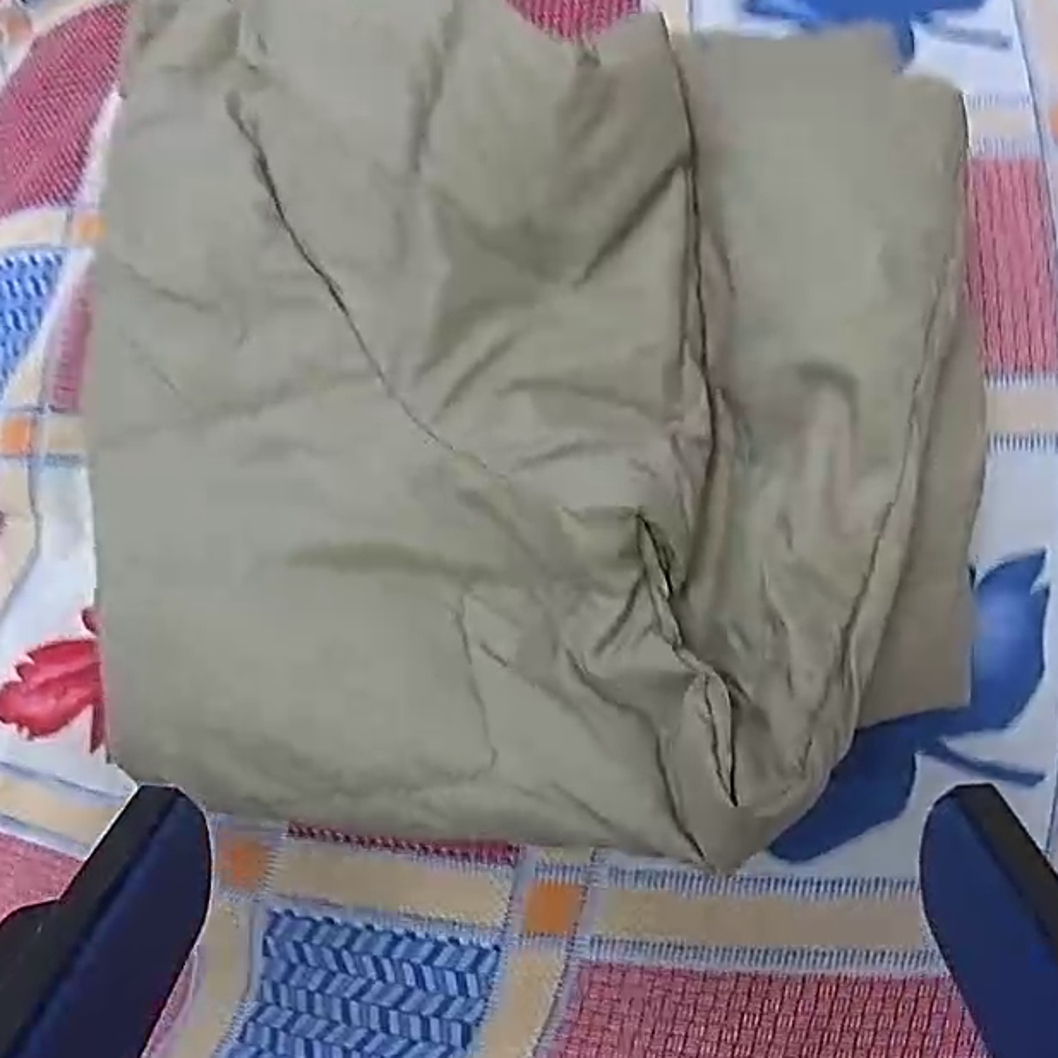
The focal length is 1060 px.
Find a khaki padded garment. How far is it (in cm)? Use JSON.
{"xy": [537, 402], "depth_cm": 29.8}
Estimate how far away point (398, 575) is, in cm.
29.8
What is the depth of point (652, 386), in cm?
29.5
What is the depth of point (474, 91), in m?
0.287
